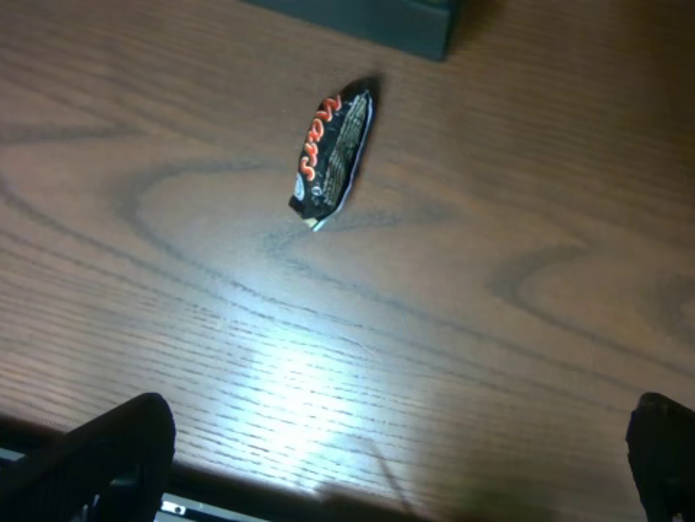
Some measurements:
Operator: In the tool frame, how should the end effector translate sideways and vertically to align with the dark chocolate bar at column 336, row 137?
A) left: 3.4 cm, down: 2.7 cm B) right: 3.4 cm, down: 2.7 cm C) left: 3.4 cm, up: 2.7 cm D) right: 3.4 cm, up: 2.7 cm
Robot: C
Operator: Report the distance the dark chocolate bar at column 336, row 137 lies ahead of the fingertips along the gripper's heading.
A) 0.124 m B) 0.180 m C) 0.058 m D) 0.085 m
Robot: B
